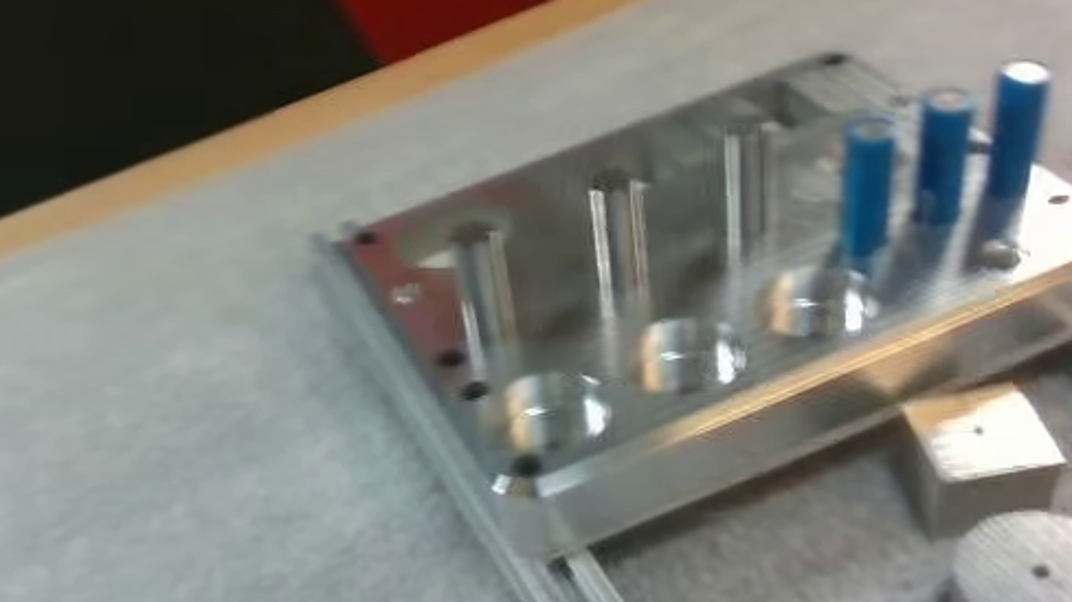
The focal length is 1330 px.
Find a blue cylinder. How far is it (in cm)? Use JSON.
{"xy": [1022, 80], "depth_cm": 46.9}
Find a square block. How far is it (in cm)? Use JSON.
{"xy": [983, 458], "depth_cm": 44.3}
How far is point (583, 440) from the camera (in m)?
0.444
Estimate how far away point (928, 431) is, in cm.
45.5
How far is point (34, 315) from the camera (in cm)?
66.7
